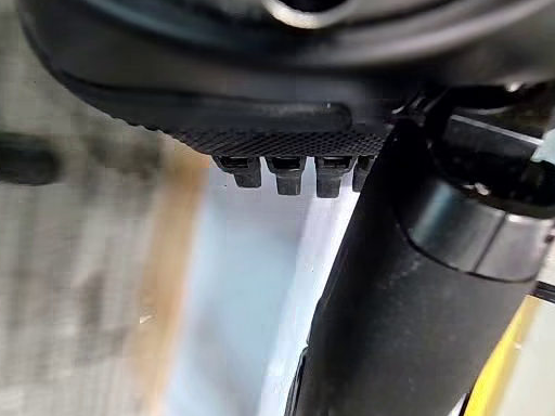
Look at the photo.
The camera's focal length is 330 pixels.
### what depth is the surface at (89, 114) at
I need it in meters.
Roughly 0.540 meters.

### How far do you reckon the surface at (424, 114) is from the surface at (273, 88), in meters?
Close to 0.031 meters.

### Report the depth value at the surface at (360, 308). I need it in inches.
Around 2.9 inches.

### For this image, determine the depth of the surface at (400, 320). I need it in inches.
About 2.7 inches.

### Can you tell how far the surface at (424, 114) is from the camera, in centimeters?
Depth: 6.3 centimeters.

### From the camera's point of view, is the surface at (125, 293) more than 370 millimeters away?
Yes

